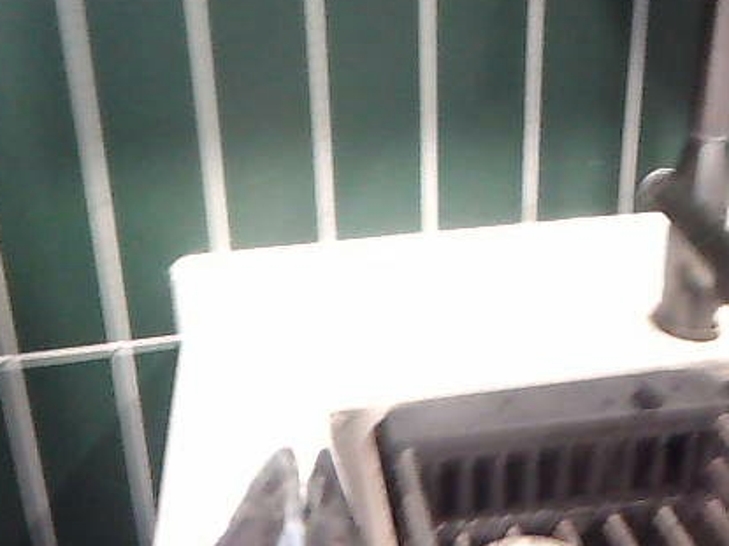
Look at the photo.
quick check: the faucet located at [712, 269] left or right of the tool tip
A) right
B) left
A
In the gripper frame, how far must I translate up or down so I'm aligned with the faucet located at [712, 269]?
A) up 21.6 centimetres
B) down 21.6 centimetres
B
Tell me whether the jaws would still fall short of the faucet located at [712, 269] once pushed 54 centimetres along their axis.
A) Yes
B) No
B
